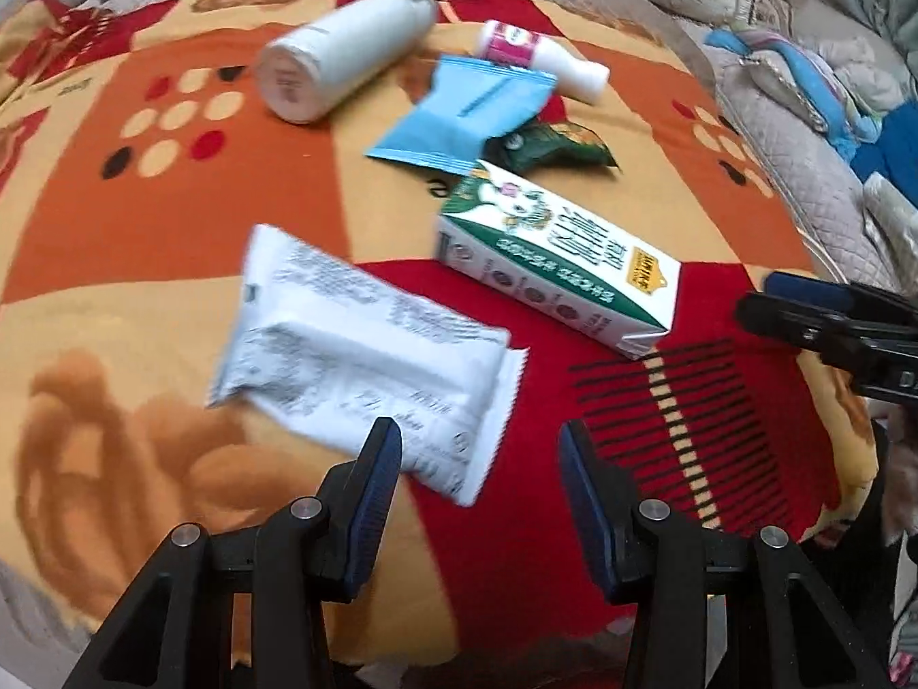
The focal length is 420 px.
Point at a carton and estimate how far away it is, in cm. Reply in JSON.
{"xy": [559, 259], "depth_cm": 17.9}
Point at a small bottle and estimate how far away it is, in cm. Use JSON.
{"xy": [539, 55], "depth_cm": 27.6}
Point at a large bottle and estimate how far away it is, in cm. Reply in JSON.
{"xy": [341, 62], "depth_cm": 21.1}
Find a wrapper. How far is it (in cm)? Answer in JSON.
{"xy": [361, 362], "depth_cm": 15.4}
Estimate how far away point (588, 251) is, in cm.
18.4
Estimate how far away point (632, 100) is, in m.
0.34
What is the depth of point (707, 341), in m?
0.23
